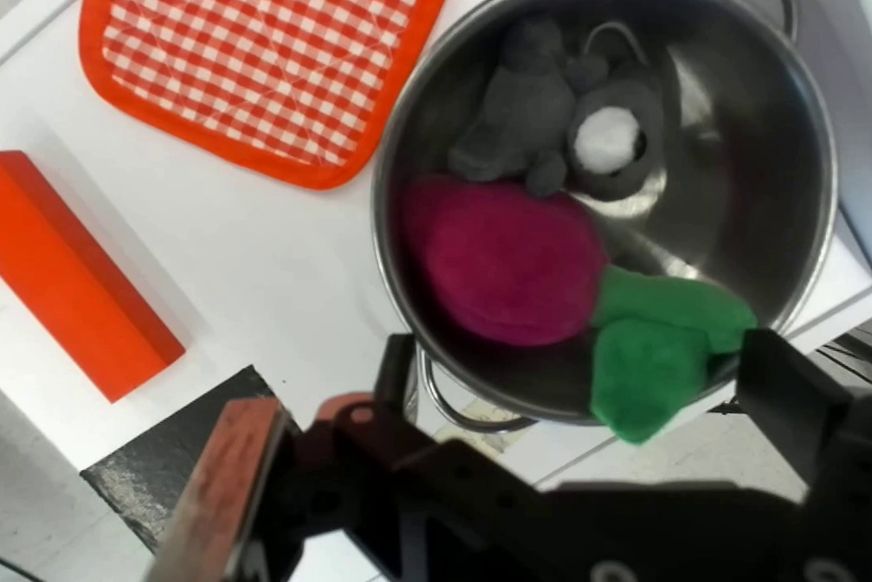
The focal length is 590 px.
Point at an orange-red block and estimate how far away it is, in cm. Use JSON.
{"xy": [19, 225], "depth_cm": 20.6}
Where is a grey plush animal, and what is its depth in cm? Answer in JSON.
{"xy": [511, 142], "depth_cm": 17.9}
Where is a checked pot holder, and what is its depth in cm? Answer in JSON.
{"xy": [267, 78], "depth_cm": 20.6}
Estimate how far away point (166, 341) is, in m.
0.225
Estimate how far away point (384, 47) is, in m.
0.202
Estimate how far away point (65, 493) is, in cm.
127.8
